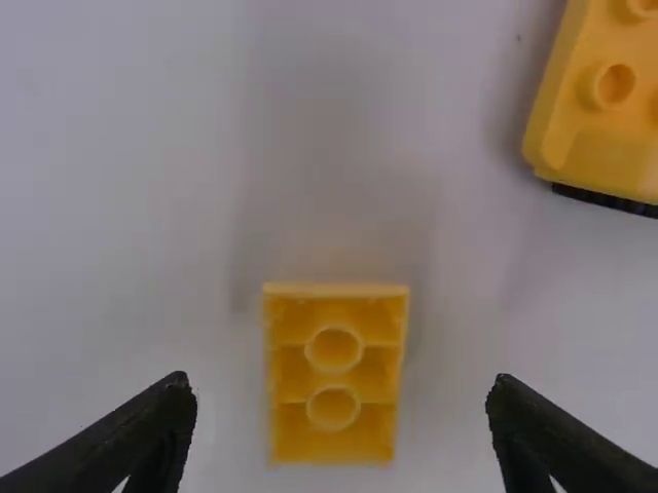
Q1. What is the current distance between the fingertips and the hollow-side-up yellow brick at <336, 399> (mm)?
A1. 2 millimetres.

